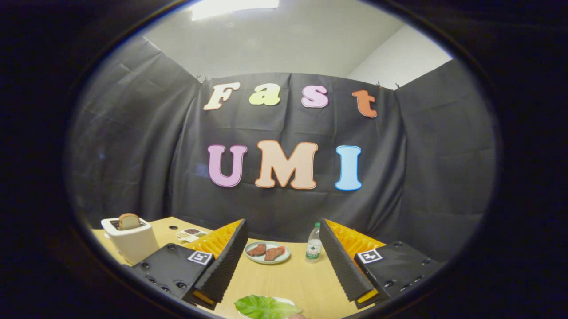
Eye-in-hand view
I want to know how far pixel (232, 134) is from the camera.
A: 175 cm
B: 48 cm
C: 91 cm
C
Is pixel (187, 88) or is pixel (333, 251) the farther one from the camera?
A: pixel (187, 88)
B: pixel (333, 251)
A
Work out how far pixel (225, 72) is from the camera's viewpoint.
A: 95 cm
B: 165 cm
B
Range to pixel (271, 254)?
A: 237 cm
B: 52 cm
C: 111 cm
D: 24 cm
B
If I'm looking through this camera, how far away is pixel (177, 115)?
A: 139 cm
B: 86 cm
B
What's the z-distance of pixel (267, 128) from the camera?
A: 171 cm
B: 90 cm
B
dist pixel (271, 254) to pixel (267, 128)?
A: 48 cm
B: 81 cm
B
